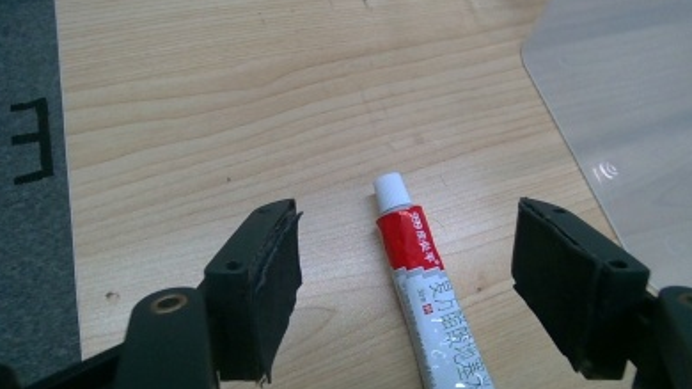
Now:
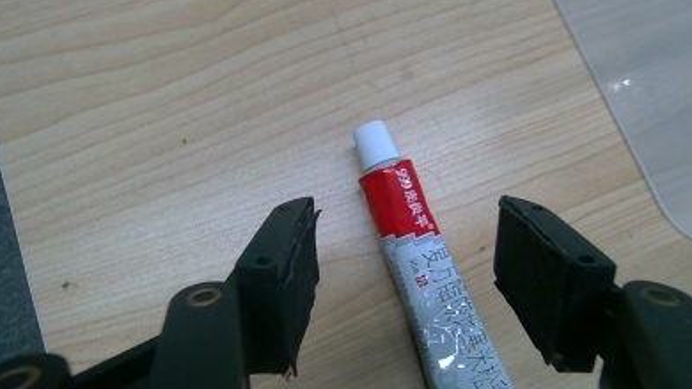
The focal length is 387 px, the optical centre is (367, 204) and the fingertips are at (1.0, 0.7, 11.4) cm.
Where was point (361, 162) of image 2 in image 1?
[378, 206]
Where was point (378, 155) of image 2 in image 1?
[394, 201]
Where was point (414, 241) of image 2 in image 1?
[422, 274]
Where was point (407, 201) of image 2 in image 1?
[417, 239]
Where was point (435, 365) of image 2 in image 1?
[437, 387]
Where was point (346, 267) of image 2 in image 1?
[359, 297]
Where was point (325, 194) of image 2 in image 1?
[345, 232]
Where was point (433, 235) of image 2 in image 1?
[439, 270]
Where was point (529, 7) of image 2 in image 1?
[519, 96]
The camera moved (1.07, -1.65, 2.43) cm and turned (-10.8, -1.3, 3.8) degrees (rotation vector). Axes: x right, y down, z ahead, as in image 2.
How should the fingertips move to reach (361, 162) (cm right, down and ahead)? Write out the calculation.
Same point in image 1: (378, 206)
Lens distortion: small
Corrected for the turn = (378, 206) rotated by (10.8, 1.3, -3.8) degrees = (385, 131)
Shift in y = 131 - 162 = -31 px
Pixels from centre = 131 - 204 = -73 px
Depth = (focal length * move down - pixels from centre * move ahead) / shift = (387 * (-1.65) - (-73) * 2.43) / (-31) = (-638.55 - (-177.39)) / (-31) = -461.16 / (-31) = 14.9 cm
Right of the camera = (x - centre x) * depth / focal length = (361 - 367) * 14.9 / 387 = -0.2 cm
Down from the camera = (y - centre y) * depth / focal length = (162 - 204) * 14.9 / 387 = -1.6 cm
From the fingertips = (right, down, depth) - fingertips = (-0.2, -1.6, 14.9) - (1.0, 0.7, 11.4) = (-1.2, -2.3, 3.5) cm
If I closed now, would that point be between the fingertips? no
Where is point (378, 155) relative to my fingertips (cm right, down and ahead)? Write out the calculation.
Same point in image 1: (394, 201)
Lens distortion: small
Corrected for the turn = (394, 201) rotated by (10.8, 1.3, -3.8) degrees = (401, 125)
Shift in y = 125 - 155 = -30 px
Pixels from centre = 125 - 204 = -79 px
Depth = (focal length * move down - pixels from centre * move ahead) / shift = (387 * (-1.65) - (-79) * 2.43) / (-30) = (-638.55 - (-191.97)) / (-30) = -446.58 / (-30) = 14.9 cm
Right of the camera = (x - centre x) * depth / focal length = (378 - 367) * 14.9 / 387 = 0.4 cm
Down from the camera = (y - centre y) * depth / focal length = (155 - 204) * 14.9 / 387 = -1.9 cm
From the fingertips = (right, down, depth) - fingertips = (0.4, -1.9, 14.9) - (1.0, 0.7, 11.4) = (-0.6, -2.6, 3.5) cm
If I closed now, would that point be between the fingertips? no
